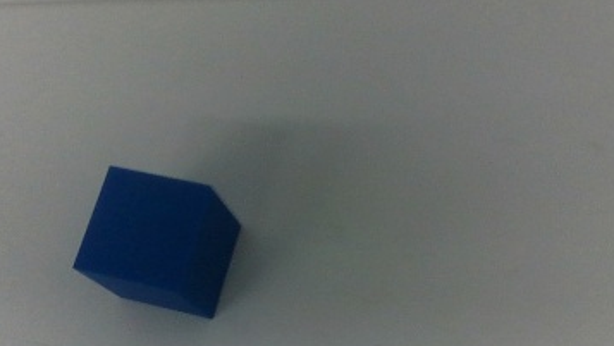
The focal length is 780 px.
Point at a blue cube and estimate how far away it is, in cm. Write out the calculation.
Position in the image: (155, 250)
Endpoints: (92, 220), (229, 260)
Apparent size = √((229 - 92)² + (260 - 220)²) = 143 px
Actual size ≈ 6.6 cm
Depth = focal length · actual size / apparent size = 780 · 6.6 / 143 = 36.0 cm
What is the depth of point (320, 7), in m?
0.42
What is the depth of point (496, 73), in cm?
39.3
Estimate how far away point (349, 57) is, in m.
0.41
